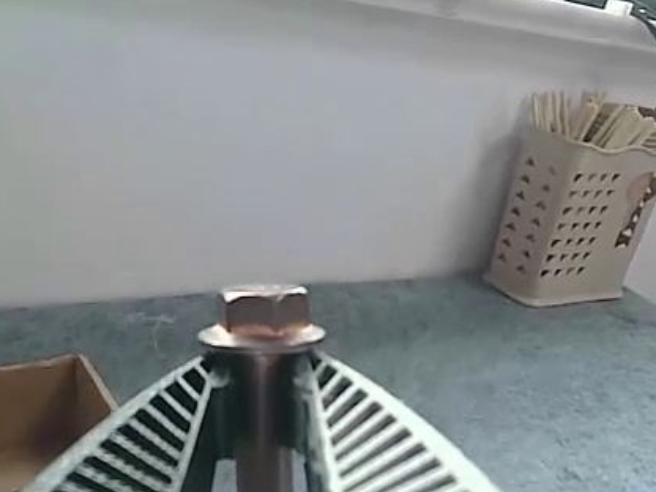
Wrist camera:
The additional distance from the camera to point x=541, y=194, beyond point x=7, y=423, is 30 centimetres.
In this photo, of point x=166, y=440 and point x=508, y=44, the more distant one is point x=508, y=44.
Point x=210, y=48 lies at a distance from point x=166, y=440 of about 41 centimetres.
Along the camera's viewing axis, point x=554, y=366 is 57 centimetres out.
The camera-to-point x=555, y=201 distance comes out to 64 centimetres.
